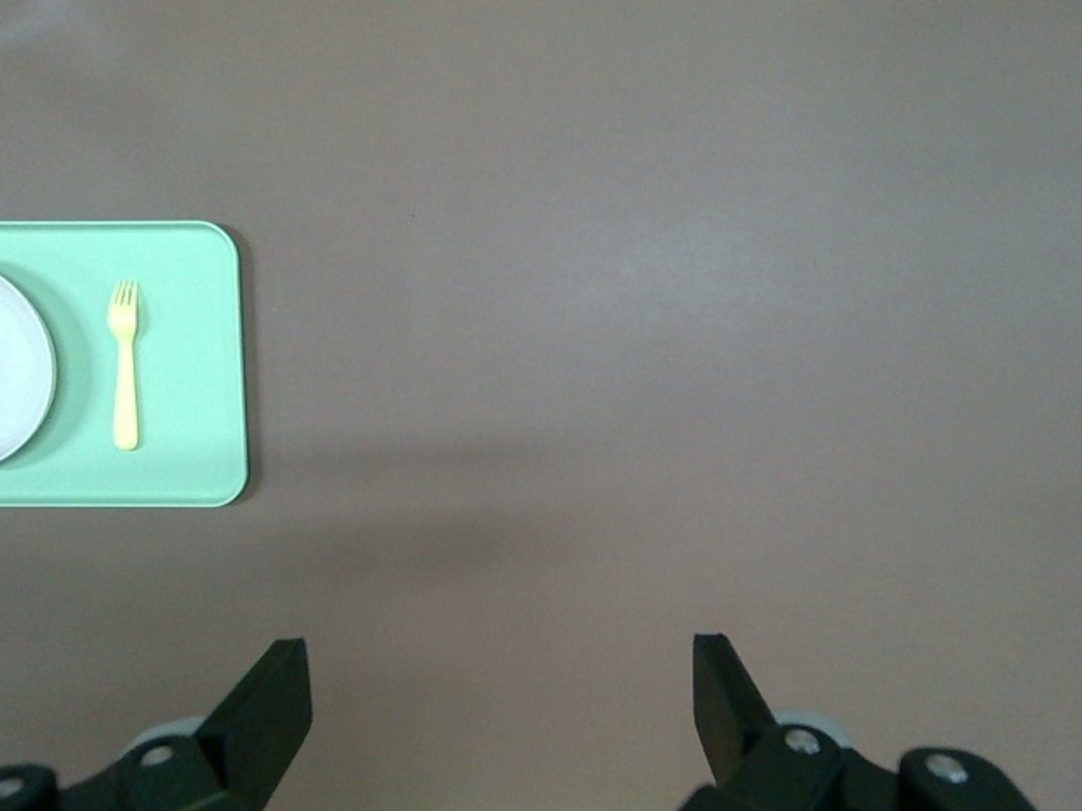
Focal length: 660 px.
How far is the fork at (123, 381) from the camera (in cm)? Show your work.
Actual size ≈ 15.7 cm
Edges: (123, 281), (123, 448)
Size in the image = 448 - 281 = 167 px
Distance = focal length × actual size / size in the image = 660 × 15.7 / 167 = 62.0 cm
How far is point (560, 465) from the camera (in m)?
0.615
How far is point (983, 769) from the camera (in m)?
0.094
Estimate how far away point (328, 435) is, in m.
0.616
